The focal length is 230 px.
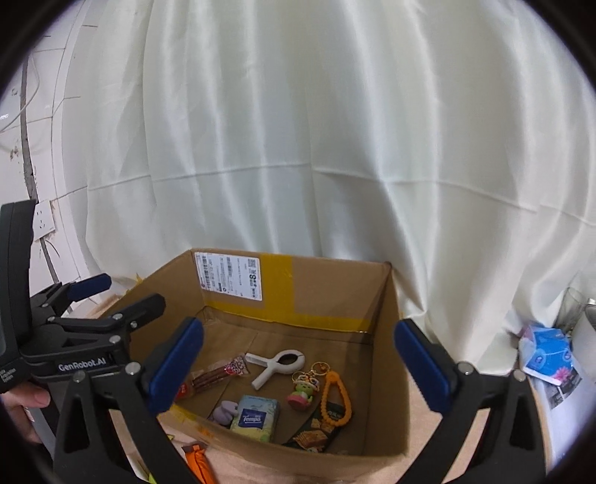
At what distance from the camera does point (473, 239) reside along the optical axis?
0.228 meters

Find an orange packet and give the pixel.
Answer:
[199, 462]

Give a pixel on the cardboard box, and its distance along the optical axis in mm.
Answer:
(337,298), 335 mm

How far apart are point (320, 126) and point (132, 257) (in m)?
0.414

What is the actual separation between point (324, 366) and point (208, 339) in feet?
0.712

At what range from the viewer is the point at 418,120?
0.200 meters

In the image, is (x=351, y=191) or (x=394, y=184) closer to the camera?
(x=394, y=184)

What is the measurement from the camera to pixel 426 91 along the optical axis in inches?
7.22

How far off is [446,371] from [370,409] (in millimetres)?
245

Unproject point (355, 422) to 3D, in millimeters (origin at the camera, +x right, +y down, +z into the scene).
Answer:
(77, 227, 237)

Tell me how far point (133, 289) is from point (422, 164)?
40.7cm

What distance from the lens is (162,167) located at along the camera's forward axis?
296 mm

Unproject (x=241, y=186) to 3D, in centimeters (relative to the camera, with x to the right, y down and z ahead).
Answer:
(-8.5, -9.9, 32.3)

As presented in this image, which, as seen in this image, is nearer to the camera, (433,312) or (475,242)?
(475,242)

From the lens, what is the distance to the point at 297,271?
1.107ft

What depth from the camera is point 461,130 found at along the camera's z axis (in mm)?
189

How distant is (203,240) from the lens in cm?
36.5

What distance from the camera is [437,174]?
0.236 m
